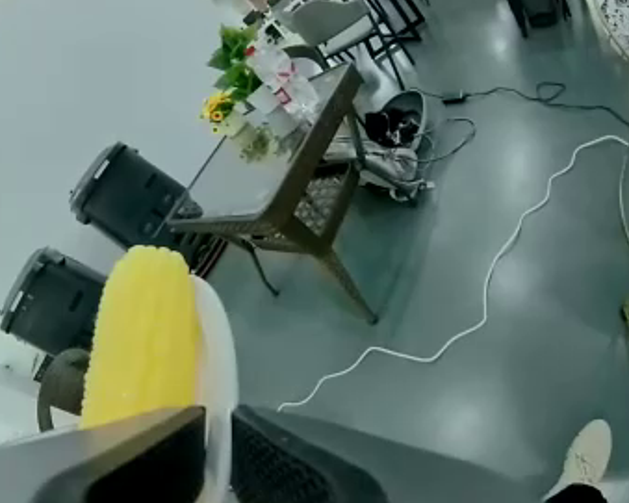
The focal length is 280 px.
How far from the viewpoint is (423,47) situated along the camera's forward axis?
1959 millimetres

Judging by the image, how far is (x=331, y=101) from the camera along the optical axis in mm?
734

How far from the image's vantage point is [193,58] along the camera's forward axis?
2.458m

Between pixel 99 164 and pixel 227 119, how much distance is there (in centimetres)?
95.9

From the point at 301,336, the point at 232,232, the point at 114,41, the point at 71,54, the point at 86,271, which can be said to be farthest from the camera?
the point at 114,41

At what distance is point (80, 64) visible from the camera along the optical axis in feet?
5.103

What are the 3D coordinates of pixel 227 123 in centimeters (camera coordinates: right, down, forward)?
(-31.2, -50.3, 101.0)

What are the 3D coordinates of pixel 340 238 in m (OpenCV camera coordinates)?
(0.122, -0.061, 1.365)

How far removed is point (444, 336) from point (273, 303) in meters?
0.775

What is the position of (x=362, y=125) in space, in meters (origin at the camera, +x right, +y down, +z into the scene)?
(0.268, -0.647, 1.461)

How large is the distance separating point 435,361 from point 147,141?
2.465m

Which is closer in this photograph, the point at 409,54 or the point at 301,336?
the point at 301,336

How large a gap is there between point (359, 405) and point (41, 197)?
7.720ft

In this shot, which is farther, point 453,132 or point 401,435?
point 453,132

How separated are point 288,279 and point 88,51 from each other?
8.231 feet

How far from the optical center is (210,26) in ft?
8.632

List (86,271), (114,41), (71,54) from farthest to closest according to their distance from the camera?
(114,41) → (71,54) → (86,271)

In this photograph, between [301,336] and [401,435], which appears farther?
[301,336]

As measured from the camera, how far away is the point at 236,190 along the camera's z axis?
2.508 ft

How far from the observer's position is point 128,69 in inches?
74.11

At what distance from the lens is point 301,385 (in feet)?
3.357

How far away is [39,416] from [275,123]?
176.0 cm

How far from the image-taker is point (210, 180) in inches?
37.65
